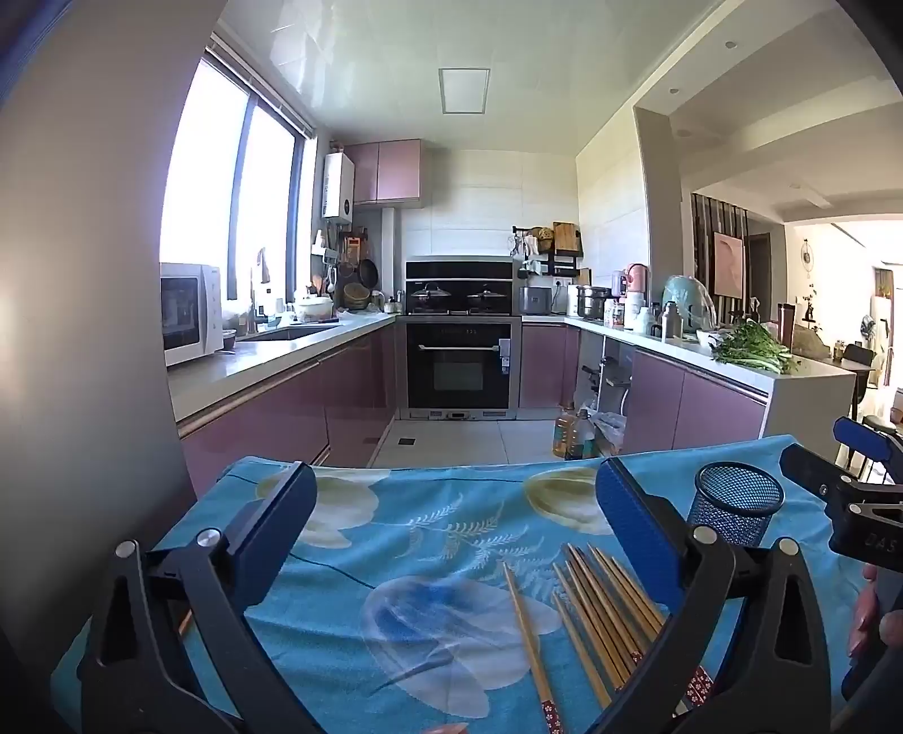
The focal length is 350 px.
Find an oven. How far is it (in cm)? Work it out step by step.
Position in the image: (462, 363)
Edges: (405, 366), (519, 368)
Size in pixels = √((519 - 405)² + (368 - 366)²) = 114 px
True size ≈ 84.6 cm
Depth = focal length · true size / size in pixels = 350 · 84.6 / 114 = 259.7 cm
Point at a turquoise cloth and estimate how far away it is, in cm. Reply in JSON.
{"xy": [406, 641], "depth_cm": 18.9}
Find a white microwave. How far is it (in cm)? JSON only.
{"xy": [189, 289], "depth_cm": 66.9}
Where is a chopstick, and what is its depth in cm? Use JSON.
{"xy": [534, 651], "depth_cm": 17.9}
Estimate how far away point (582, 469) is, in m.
0.417
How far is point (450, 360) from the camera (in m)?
2.565
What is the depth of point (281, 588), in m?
0.223
